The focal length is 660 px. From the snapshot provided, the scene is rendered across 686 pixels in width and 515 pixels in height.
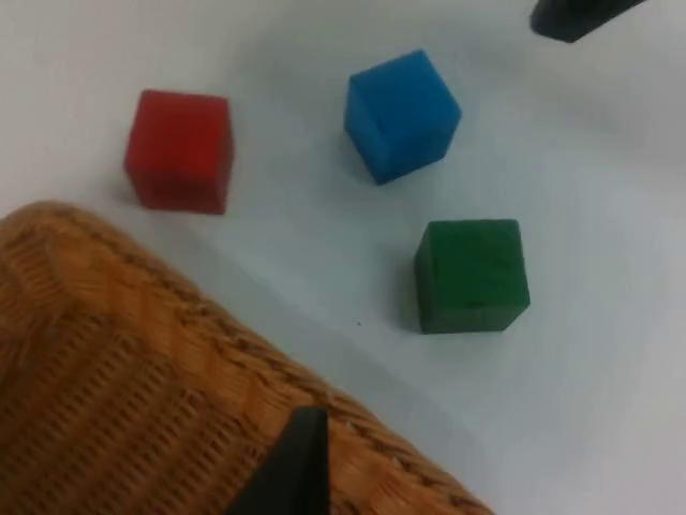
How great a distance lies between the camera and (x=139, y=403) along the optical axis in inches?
13.51

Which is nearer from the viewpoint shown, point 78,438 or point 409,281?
point 78,438

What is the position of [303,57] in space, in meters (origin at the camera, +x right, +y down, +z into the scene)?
(-0.029, -0.143, 0.445)

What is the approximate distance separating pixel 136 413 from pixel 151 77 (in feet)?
0.725

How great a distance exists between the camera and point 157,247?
15.25 inches

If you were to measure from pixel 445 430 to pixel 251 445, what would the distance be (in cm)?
10.3

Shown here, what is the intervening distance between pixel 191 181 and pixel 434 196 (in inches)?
5.81

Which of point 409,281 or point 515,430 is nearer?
point 515,430

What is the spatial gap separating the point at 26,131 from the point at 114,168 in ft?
0.205

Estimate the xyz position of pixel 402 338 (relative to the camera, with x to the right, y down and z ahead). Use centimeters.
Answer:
(3.1, 3.9, 37.2)

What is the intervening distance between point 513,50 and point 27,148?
0.324 meters

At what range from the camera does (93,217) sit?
326mm

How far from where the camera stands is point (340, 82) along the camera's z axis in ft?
1.440

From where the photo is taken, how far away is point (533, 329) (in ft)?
1.236

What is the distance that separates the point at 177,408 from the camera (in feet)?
1.125

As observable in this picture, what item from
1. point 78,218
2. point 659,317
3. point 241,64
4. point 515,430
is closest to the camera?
point 78,218

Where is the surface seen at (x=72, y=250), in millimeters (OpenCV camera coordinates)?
(-136, -9, 326)

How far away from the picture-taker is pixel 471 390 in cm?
36.2

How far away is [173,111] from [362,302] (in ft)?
0.492

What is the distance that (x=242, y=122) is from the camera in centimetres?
42.3

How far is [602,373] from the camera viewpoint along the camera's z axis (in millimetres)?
369

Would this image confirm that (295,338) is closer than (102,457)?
No

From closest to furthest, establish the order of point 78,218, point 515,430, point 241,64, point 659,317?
1. point 78,218
2. point 515,430
3. point 659,317
4. point 241,64
